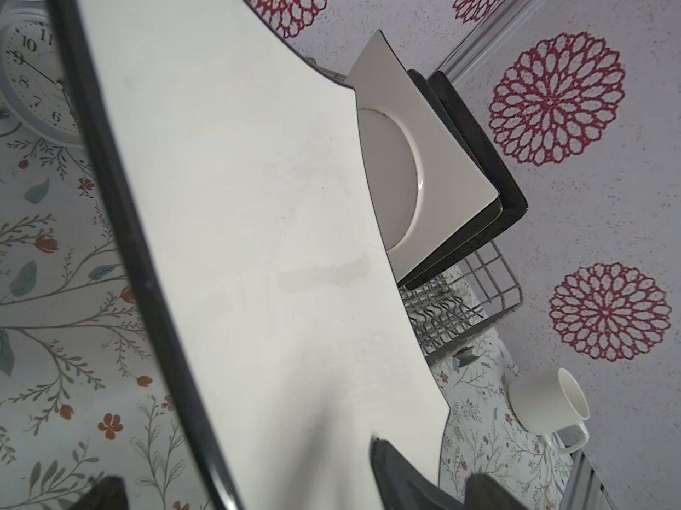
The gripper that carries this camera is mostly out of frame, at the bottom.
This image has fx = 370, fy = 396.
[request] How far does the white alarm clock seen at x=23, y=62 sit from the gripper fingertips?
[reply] about 374 mm
